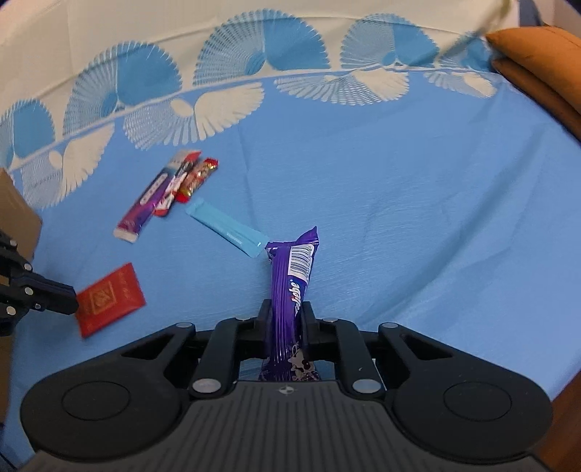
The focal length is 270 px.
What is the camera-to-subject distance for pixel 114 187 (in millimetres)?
326

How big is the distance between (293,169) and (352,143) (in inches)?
3.51

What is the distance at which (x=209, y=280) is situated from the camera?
0.742ft

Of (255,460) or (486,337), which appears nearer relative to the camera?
(255,460)

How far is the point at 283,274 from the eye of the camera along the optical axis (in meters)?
0.144

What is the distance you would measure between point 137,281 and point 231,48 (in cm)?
45.6

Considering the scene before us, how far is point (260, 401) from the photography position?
0.171 feet

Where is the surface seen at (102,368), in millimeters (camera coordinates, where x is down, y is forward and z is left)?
(33, 55, 49)

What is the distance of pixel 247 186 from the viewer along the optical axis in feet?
0.958

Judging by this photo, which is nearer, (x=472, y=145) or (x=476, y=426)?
(x=476, y=426)

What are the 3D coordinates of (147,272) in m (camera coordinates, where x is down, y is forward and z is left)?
(0.028, 0.237, 0.135)

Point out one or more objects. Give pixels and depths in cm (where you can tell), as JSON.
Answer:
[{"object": "light blue stick packet", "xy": [227, 227], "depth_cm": 25.9}, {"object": "purple snack bar", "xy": [291, 283], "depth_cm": 13.9}, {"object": "blue cloth", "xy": [399, 203], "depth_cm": 25.2}, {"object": "orange cushion", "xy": [537, 62]}]

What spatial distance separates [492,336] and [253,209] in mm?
247

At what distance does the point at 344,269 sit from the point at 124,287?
0.203m

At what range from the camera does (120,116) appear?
415 millimetres

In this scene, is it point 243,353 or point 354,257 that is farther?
point 354,257

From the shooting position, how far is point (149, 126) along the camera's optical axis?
404mm

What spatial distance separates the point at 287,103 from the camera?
0.406 m
